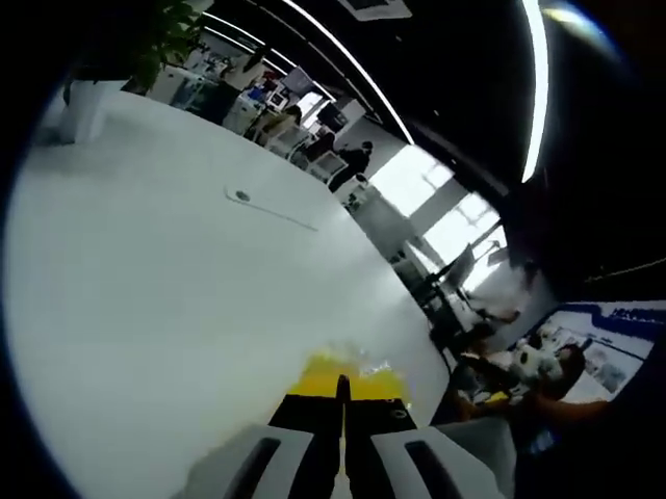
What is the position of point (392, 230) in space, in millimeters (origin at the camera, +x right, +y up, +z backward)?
(364, 321, -1632)

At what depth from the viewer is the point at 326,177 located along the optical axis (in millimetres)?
3032

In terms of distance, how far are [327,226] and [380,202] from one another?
100.9cm

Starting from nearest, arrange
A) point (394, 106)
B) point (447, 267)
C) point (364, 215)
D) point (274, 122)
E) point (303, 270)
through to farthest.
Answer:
point (303, 270)
point (447, 267)
point (364, 215)
point (274, 122)
point (394, 106)

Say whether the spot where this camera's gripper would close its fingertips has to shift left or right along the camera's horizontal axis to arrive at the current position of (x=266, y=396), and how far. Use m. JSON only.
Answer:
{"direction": "left", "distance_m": 0.079}

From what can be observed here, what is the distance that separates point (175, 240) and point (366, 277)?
51.5 centimetres

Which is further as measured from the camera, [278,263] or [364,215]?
[364,215]

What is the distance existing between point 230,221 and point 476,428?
0.58 metres

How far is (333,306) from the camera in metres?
0.41

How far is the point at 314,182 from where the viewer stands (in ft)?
3.49

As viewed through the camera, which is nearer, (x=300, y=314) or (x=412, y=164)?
(x=300, y=314)

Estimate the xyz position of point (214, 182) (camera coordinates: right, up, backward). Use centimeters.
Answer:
(-27.7, 19.2, -38.0)

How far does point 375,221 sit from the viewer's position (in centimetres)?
160.7

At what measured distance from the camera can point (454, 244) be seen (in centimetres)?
429.3

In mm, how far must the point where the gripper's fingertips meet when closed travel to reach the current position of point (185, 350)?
154

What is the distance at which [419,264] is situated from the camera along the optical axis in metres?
2.09

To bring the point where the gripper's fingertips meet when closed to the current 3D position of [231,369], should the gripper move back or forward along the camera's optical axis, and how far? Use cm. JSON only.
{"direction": "forward", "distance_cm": 6.1}

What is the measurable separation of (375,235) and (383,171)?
4.48 meters

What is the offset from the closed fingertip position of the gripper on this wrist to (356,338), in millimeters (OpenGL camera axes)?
(23, -70, -266)

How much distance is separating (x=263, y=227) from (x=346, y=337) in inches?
10.49

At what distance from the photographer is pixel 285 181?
727 millimetres

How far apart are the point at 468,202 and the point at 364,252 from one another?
4.57 metres

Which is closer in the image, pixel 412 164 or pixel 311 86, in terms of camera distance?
pixel 311 86

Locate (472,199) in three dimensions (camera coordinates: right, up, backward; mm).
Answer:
(2874, 1649, -4150)

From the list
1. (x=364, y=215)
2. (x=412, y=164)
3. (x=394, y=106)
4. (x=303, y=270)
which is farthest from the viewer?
(x=412, y=164)

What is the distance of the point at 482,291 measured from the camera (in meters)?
3.64

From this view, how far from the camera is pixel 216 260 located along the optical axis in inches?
10.50
